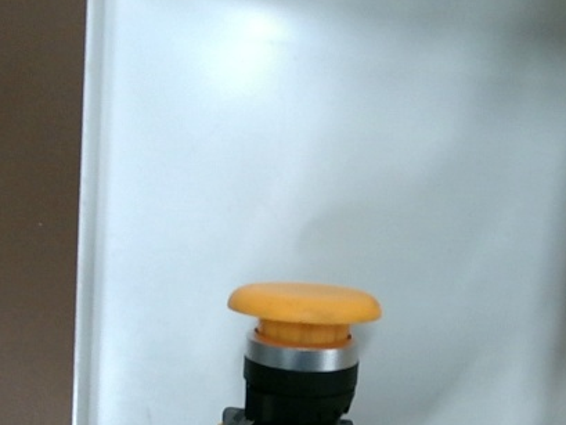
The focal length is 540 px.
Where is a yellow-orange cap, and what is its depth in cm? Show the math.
Position in the image: (300, 314)
Edges: (249, 314), (381, 314)
Size in pixels = 381 - 249 = 132 px
Real size ~ 3.4 cm
Distance from the camera = focal length * real size / size in pixels = 540 * 3.4 / 132 = 13.9 cm
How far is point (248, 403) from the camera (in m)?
0.138
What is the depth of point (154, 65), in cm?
17.6
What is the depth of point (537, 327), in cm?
18.9
